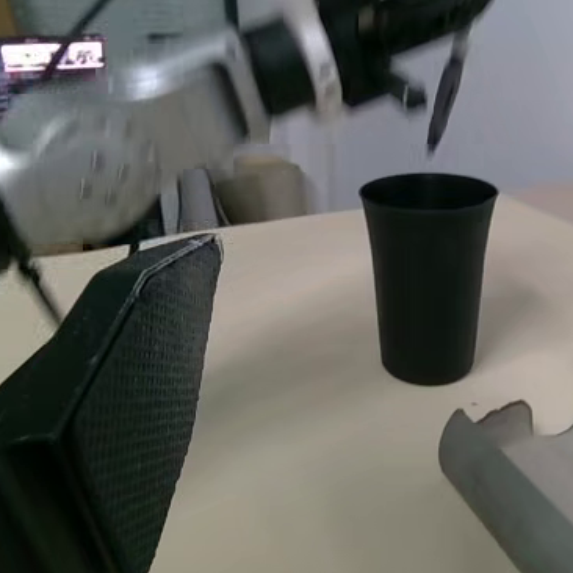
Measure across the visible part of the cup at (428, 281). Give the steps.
Real span ~ 13.0 cm
Endpoints: (428, 174), (428, 384)
Span in pixels = 384 - 174 = 210 px
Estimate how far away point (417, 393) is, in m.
0.374
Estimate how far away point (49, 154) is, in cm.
23.0
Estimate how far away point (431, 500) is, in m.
0.291
